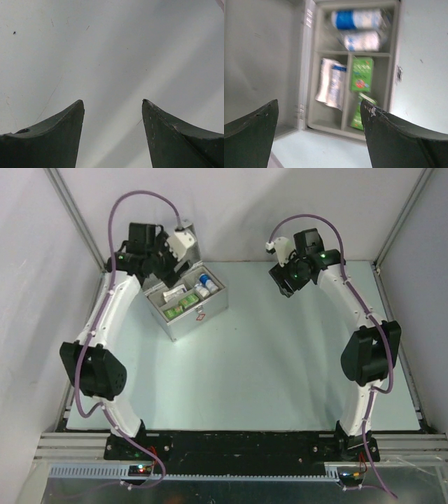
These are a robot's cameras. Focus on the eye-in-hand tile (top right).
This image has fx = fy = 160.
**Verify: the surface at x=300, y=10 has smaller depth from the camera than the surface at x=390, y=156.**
No.

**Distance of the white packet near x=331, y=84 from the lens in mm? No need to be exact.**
313 millimetres.

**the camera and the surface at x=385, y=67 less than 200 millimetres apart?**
No.

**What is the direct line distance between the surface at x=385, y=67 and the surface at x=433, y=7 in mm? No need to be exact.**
183 millimetres.

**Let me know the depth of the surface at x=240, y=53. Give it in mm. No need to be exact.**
220 millimetres.

